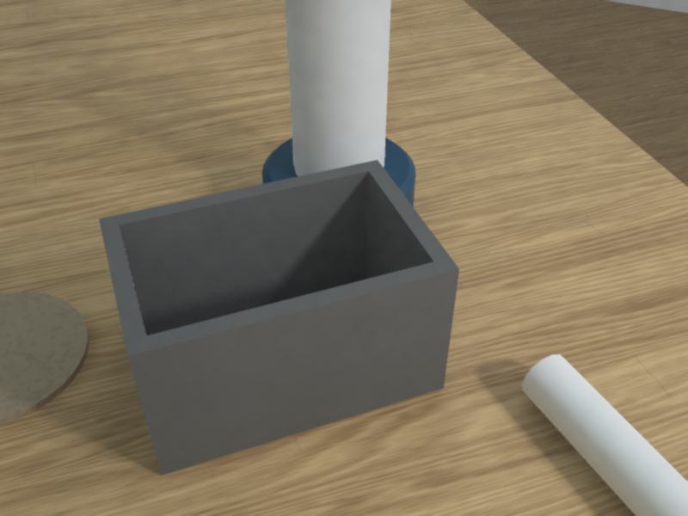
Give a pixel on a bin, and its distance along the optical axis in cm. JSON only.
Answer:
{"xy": [287, 342], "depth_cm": 30.4}

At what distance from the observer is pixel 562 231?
1.503ft

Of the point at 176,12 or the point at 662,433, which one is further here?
the point at 176,12

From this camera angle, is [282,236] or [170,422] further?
[282,236]

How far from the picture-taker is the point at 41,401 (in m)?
0.354

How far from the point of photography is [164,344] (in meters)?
0.281

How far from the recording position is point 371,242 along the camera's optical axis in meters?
0.393

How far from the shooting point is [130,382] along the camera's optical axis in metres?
0.368

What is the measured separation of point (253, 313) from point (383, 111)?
6.84 inches

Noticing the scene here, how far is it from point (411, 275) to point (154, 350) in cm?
10.8

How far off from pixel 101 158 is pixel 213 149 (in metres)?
0.078

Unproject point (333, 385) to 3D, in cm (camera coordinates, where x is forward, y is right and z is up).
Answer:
(33.2, -0.5, -5.7)

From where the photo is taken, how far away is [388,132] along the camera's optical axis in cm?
54.8

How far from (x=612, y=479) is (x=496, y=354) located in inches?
3.55

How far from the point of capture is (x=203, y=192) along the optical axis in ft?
1.609

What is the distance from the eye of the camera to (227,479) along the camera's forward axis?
32.6 centimetres

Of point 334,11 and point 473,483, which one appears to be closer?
point 473,483

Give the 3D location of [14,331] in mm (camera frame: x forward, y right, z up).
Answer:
(389, -172, -38)
